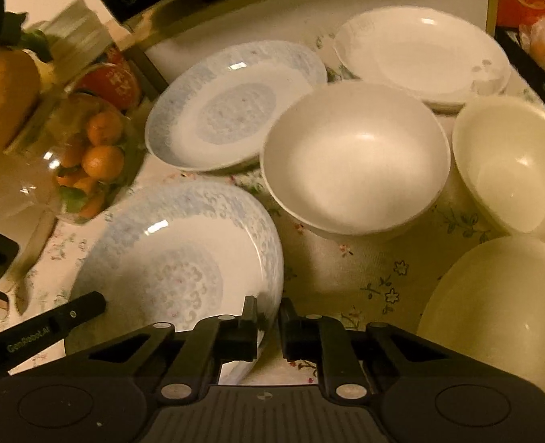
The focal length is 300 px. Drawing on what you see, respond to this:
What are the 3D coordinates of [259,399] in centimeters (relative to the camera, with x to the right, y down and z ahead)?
(-0.2, 3.5, 5.2)

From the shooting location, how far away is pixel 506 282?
0.120m

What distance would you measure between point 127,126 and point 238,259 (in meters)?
0.206

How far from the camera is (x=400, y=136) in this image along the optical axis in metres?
0.176

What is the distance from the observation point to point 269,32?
0.995 ft

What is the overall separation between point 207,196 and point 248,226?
0.036 m

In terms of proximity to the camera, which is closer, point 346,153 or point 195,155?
point 346,153

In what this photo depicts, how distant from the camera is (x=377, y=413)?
4.6cm

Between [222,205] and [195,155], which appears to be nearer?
[222,205]

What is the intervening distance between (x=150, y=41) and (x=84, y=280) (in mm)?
287

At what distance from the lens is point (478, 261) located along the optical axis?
0.118 metres

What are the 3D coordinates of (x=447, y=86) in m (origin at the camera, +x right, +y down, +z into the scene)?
(0.159, -0.123, 0.216)

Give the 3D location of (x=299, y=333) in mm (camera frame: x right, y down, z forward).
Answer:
(9, 37, 93)

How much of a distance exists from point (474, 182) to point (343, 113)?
0.104 meters

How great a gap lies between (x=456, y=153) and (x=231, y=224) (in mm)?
140

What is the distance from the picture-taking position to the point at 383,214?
0.604ft

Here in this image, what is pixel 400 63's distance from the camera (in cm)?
24.3

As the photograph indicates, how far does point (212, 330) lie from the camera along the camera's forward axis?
85 millimetres

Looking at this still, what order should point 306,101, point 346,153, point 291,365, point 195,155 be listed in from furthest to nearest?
point 195,155, point 346,153, point 306,101, point 291,365

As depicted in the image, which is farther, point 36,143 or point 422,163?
point 36,143

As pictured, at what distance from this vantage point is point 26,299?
261mm

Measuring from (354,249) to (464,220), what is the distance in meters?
0.078

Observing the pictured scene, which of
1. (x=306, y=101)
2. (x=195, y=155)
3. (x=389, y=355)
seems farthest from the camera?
(x=195, y=155)
